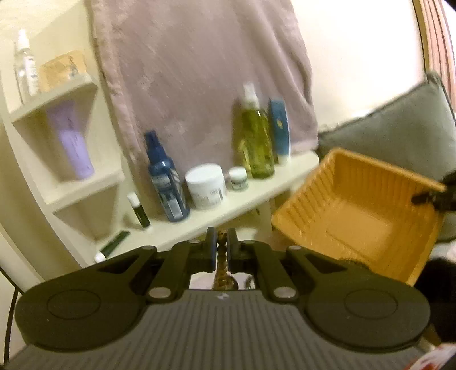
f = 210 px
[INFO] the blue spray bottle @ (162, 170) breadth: 4 centimeters
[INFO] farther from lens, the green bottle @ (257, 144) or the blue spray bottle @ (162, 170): The green bottle
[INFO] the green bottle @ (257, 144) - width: 5 centimeters
